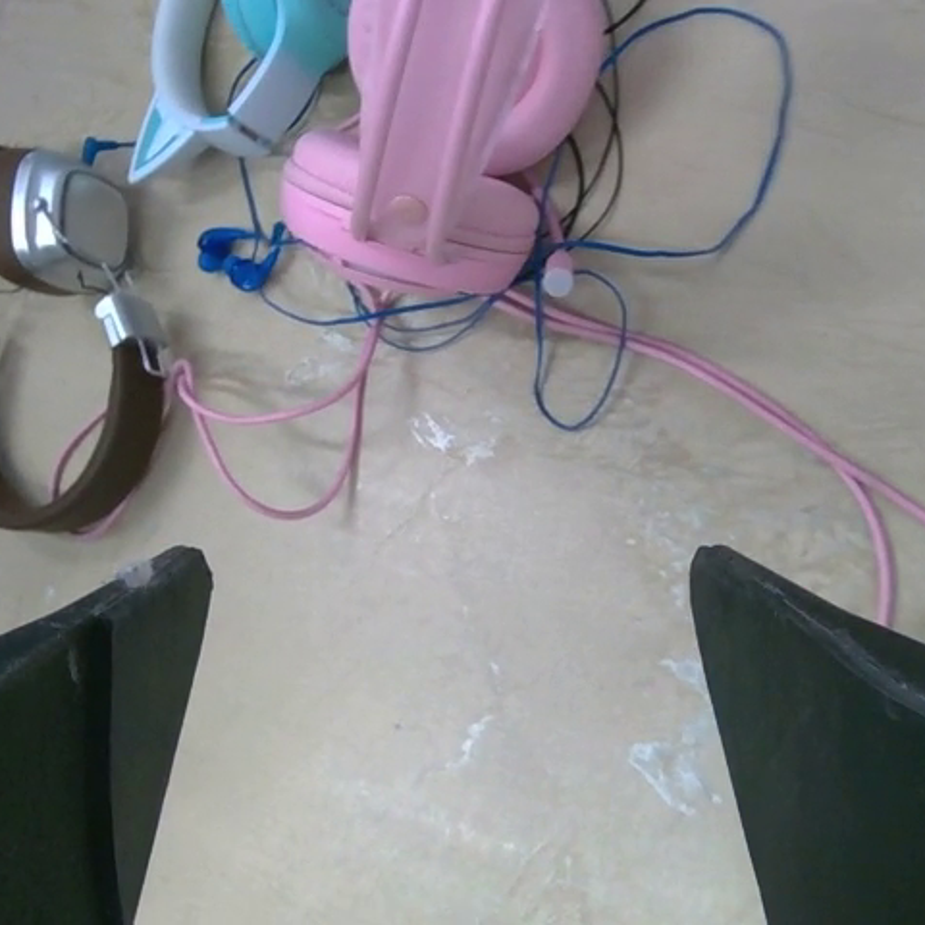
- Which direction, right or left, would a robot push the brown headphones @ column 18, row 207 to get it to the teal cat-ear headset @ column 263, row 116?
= right
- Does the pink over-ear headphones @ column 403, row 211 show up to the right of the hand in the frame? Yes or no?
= No
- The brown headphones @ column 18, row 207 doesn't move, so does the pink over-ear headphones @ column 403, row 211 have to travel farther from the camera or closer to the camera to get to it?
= farther
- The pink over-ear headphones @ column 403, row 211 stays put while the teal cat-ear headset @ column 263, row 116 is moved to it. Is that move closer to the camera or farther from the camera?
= closer
